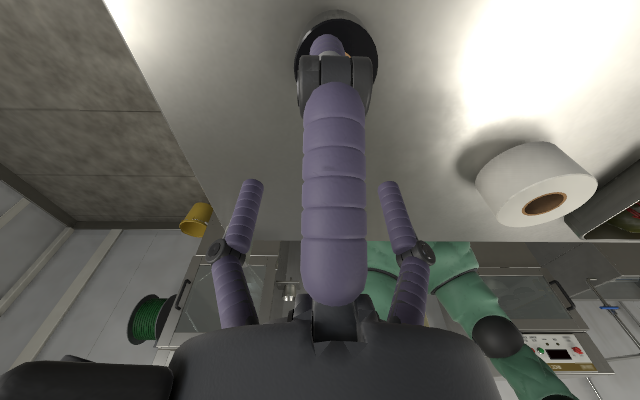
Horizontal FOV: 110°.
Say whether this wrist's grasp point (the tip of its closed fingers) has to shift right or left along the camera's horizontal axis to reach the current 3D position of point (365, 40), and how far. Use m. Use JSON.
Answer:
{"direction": "right", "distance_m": 0.026}

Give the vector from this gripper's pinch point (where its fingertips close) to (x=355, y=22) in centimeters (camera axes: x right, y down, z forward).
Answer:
(1.9, -8.0, 0.2)

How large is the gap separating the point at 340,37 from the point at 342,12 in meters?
0.02

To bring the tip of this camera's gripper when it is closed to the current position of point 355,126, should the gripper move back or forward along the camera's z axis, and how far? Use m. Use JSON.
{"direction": "back", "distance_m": 0.084}

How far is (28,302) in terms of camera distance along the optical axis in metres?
1.94

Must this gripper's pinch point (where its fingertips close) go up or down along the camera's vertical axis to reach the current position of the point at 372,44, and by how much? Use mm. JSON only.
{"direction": "up", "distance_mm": 72}

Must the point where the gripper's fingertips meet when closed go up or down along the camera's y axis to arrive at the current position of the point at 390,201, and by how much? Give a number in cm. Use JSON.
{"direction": "down", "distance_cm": 2.4}

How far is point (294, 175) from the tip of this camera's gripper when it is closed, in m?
0.13

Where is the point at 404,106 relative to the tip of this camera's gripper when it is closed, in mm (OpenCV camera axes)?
(73, -59, 69)

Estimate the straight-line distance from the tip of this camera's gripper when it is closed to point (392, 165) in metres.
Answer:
0.14

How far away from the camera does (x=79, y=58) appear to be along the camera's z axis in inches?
51.62

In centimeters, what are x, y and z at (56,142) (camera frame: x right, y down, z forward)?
(-203.9, -44.5, 173.8)

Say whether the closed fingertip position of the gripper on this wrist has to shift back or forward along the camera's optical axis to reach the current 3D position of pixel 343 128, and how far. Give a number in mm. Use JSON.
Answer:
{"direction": "back", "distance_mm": 85}

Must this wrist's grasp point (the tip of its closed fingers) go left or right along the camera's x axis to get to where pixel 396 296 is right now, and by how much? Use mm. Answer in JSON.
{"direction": "right", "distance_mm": 32}

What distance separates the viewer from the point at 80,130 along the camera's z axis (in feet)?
5.45

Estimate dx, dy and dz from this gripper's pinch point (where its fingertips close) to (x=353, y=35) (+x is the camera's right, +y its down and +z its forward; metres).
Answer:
(0.019, -0.075, 0.006)

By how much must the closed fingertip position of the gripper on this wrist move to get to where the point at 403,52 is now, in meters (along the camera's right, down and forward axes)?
(0.061, -0.086, 0.038)

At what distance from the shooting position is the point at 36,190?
2124mm

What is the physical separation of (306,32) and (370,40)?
1.54 inches
